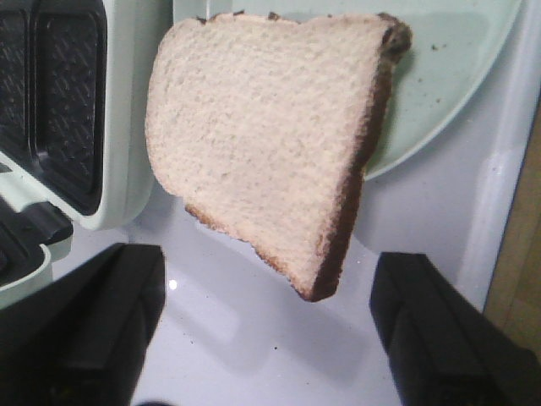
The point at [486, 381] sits 6.8 cm from the camera.
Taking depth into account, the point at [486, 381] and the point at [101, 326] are 6.7 cm apart.
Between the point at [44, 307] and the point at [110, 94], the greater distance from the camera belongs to the point at [110, 94].
